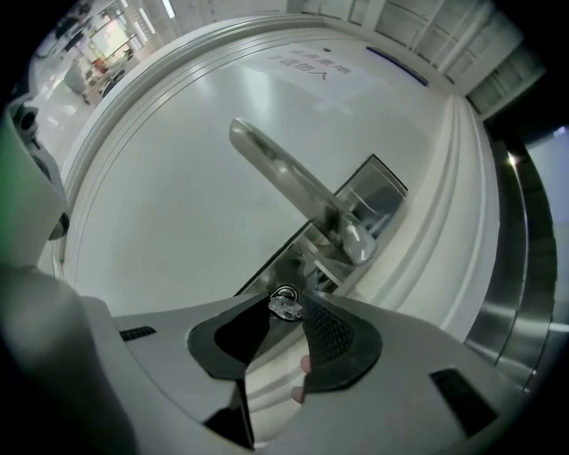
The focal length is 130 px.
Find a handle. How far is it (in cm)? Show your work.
Position in the image: (336, 223)
Edges: (290, 200), (314, 177)
Size in pixels = sqrt((314 - 290)**2 + (200 - 177)**2) = 33 px
Actual size ~ 2.0 cm
Depth = focal length * actual size / size in pixels = 130 * 2.0 / 33 = 7.9 cm
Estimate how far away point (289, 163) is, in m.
0.076
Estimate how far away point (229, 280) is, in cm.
13.3
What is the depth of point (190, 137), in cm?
15.9
